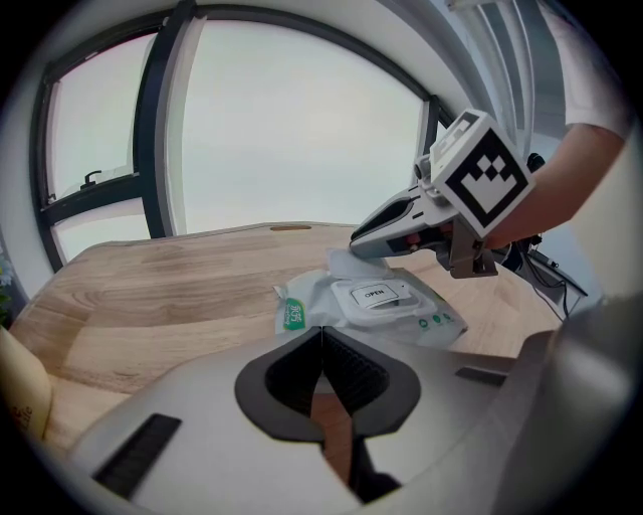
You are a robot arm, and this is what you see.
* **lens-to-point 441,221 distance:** 0.101 m
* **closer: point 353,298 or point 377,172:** Point 353,298
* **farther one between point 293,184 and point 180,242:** Point 293,184
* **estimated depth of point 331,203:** 0.869 m
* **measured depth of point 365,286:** 0.151 m
